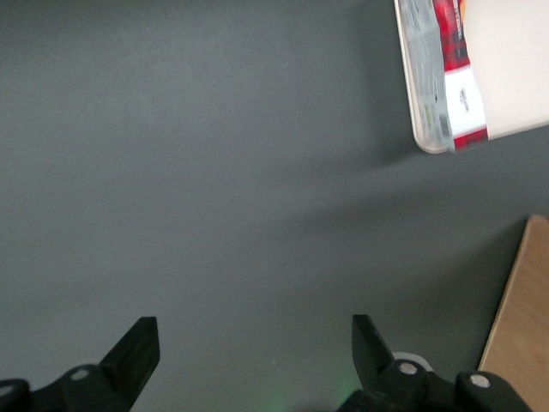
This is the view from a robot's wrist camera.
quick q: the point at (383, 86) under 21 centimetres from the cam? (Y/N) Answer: N.
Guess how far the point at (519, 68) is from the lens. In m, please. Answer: 0.455 metres.
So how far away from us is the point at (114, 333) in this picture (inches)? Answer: 23.3 inches.
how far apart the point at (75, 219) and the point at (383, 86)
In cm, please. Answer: 50.8 centimetres.
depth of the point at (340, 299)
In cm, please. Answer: 57.4 centimetres.
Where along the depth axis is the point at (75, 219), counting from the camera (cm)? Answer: 52.4 centimetres.
